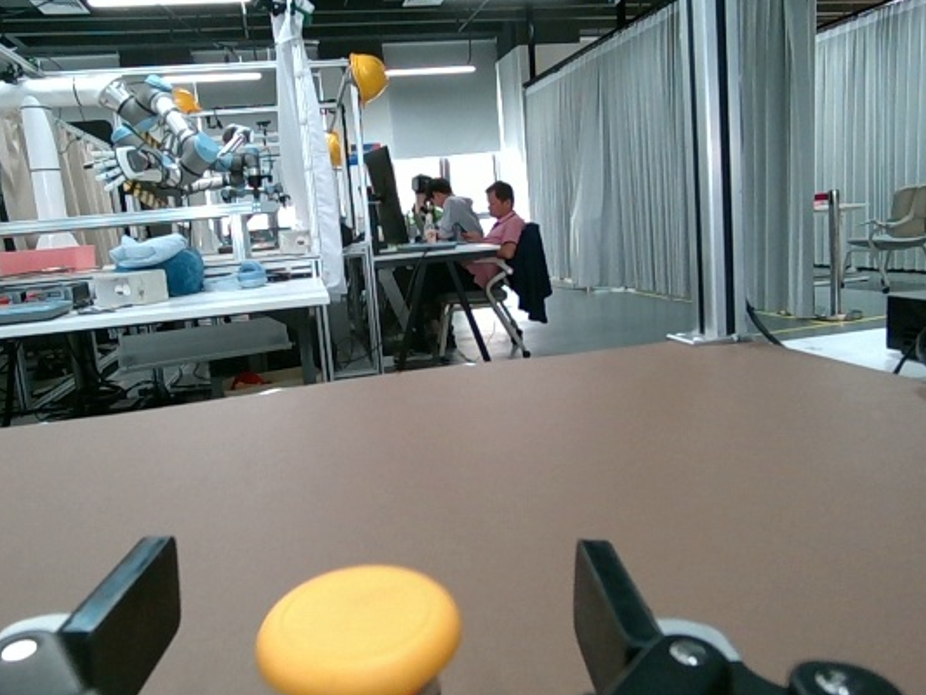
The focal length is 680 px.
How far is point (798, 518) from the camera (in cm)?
31.0
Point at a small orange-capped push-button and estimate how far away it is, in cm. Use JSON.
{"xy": [357, 636], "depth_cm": 11.3}
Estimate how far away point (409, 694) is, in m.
0.11
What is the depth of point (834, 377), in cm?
52.5
